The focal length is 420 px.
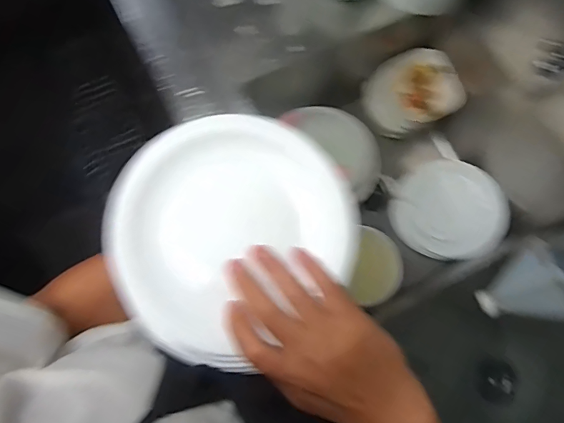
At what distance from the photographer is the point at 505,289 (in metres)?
0.733

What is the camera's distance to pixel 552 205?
0.915m

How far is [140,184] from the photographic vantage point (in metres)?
0.343

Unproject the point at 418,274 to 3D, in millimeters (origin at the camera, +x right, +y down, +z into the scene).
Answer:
(315, 145, 980)

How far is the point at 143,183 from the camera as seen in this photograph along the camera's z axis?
0.344 m

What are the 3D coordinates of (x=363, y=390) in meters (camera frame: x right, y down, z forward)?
(0.062, 0.135, 0.320)

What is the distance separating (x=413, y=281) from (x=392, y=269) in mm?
102

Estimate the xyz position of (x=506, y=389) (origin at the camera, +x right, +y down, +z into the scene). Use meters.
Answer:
(0.449, 0.357, 0.848)

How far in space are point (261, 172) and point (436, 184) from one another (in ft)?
2.406

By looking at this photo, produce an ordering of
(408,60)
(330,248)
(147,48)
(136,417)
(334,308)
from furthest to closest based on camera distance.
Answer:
(408,60) → (147,48) → (330,248) → (334,308) → (136,417)

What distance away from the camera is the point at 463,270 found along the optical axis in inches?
37.23

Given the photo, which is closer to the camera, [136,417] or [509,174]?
[136,417]

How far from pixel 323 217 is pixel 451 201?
70.4cm

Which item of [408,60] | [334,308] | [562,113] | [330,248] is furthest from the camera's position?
[408,60]

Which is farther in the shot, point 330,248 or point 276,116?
point 276,116

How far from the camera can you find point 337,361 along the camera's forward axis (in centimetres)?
31.8

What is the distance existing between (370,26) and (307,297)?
73.4 centimetres

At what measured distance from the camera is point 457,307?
93.4 centimetres

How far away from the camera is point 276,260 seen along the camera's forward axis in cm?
34.1

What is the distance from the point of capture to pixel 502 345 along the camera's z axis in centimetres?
87.4

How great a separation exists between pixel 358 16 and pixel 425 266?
0.565 m

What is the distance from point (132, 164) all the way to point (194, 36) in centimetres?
55.7

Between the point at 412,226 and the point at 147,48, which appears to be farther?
the point at 412,226
